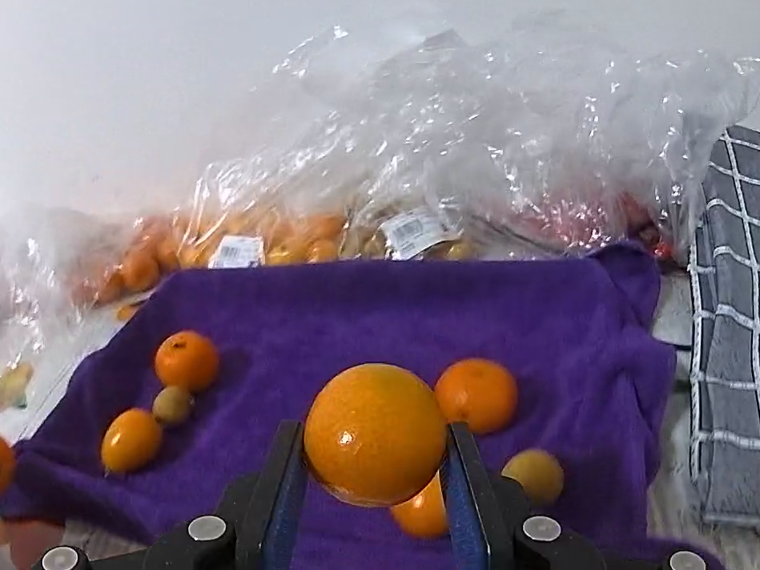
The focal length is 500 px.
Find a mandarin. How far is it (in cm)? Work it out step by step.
Position in the image: (477, 395)
Endpoints: (438, 379), (516, 408)
Size in pixels = sqrt((516 - 438)^2 + (408 - 379)^2) = 83 px
True size ≈ 4.2 cm
Distance = focal length * true size / size in pixels = 500 * 4.2 / 83 = 25.3 cm
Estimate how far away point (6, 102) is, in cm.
47.5
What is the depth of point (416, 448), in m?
0.102
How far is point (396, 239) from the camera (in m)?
0.371
